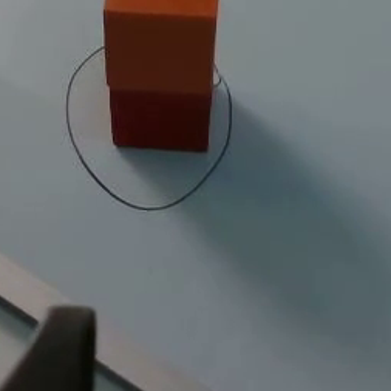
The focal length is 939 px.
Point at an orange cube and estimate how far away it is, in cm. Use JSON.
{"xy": [164, 17], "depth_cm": 39.7}
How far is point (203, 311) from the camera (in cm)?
41.8
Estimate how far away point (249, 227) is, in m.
0.445
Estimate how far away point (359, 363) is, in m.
0.401
